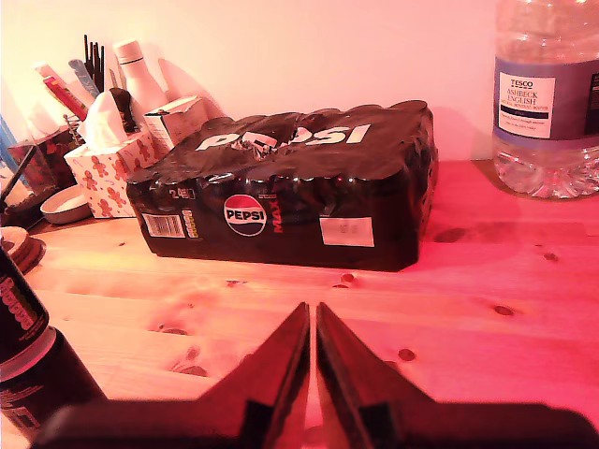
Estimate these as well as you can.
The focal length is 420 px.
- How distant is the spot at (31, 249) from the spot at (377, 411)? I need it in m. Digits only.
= 0.787
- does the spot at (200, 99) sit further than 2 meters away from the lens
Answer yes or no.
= no
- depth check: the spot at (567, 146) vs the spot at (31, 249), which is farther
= spot at (31, 249)
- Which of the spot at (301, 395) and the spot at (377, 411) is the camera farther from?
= spot at (301, 395)
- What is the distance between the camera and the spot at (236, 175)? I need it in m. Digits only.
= 0.520
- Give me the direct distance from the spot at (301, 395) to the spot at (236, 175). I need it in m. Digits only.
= 0.431
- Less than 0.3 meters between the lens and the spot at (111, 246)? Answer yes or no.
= no
